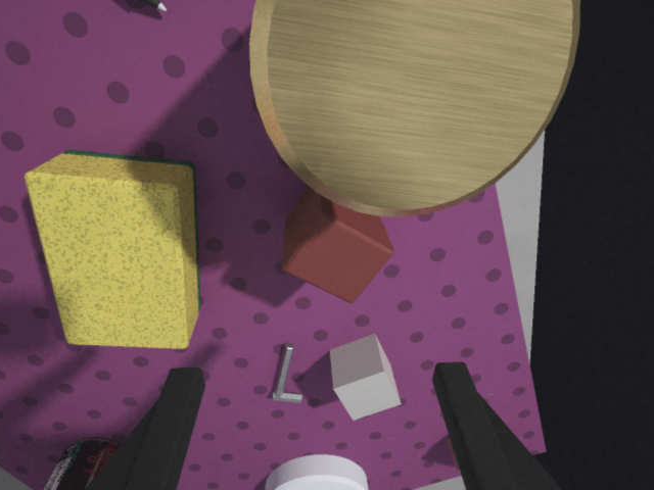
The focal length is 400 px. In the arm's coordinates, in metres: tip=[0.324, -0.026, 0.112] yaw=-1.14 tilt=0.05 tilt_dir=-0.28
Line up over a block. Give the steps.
Block: at (334, 246)
Spot straight below the gripper: (312, 250)
Gap right in the image: about 0.010 m
Gap up in the image: about 0.002 m
Image right, in the arm's axes = (cos(yaw), sin(yaw)) = (cos(-1.14), sin(-1.14)) = (0.418, -0.909)
Image up, in the arm's axes = (-sin(yaw), cos(yaw)) = (0.909, 0.418)
Move = gap right * image right + gap up * image up = 0.010 * (0.418, -0.909) + 0.002 * (0.909, 0.418) = (0.006, -0.008) m
Target = tip + move = (0.324, -0.026) + (0.006, -0.008) = (0.330, -0.034) m
Length of the move = sqrt(0.006^2 + (-0.008)^2) = 0.010 m
Lined up before moving (within 0.02 m)? 0.010 < 0.02, so yes
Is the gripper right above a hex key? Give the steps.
Hex key: at (282, 378)
Spot straight below the gripper: (312, 250)
Gap right in the image: about -0.021 m
Gap up in the image: about -0.129 m
Image right, in the arm's axes = (cos(yaw), sin(yaw)) = (cos(-1.14), sin(-1.14)) = (0.418, -0.909)
Image up, in the arm's axes = (-sin(yaw), cos(yaw)) = (0.909, 0.418)
Move = gap right * image right + gap up * image up = -0.021 * (0.418, -0.909) + (-0.129) * (0.909, 0.418) = (-0.126, -0.035) m
Target = tip + move = (0.324, -0.026) + (-0.126, -0.035) = (0.198, -0.061) m
Length of the move = sqrt((-0.126)^2 + (-0.035)^2) = 0.131 m
Lined up (within 0.02 m)? 0.131 >= 0.02, so no
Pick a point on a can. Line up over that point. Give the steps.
Can: at (409, 93)
Spot straight below the gripper: (312, 250)
Gap right in the image: about 0.020 m
Gap up in the image: about 0.073 m
Image right, in the arm's axes = (cos(yaw), sin(yaw)) = (cos(-1.14), sin(-1.14)) = (0.418, -0.909)
Image up, in the arm's axes = (-sin(yaw), cos(yaw)) = (0.909, 0.418)
Move = gap right * image right + gap up * image up = 0.020 * (0.418, -0.909) + 0.073 * (0.909, 0.418) = (0.075, 0.012) m
Target = tip + move = (0.324, -0.026) + (0.075, 0.012) = (0.399, -0.014) m
Length of the move = sqrt(0.075^2 + 0.012^2) = 0.076 m
Lined up before moving (within 0.02 m)? 0.076 >= 0.02, so no
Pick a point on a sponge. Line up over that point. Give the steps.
Sponge: at (120, 246)
Spot straight below the gripper: (312, 250)
Gap right in the image: about -0.088 m
Gap up in the image: about -0.005 m
Image right, in the arm's axes = (cos(yaw), sin(yaw)) = (cos(-1.14), sin(-1.14)) = (0.418, -0.909)
Image up, in the arm's axes = (-sin(yaw), cos(yaw)) = (0.909, 0.418)
Move = gap right * image right + gap up * image up = -0.088 * (0.418, -0.909) + (-0.005) * (0.909, 0.418) = (-0.041, 0.078) m
Target = tip + move = (0.324, -0.026) + (-0.041, 0.078) = (0.283, 0.052) m
Length of the move = sqrt((-0.041)^2 + 0.078^2) = 0.088 m
Lined up before moving (within 0.02 m)? 0.088 >= 0.02, so no
